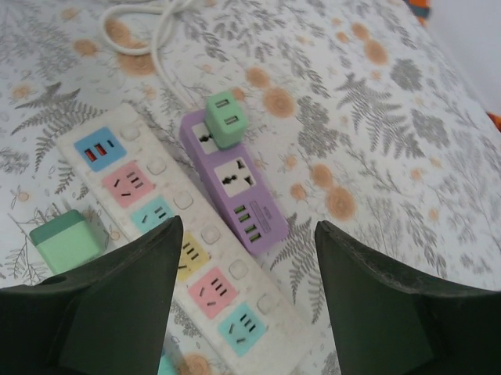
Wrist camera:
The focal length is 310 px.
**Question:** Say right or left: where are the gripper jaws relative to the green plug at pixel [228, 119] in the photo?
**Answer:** Right

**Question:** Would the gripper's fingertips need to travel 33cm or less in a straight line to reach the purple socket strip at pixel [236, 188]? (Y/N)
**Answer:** Y

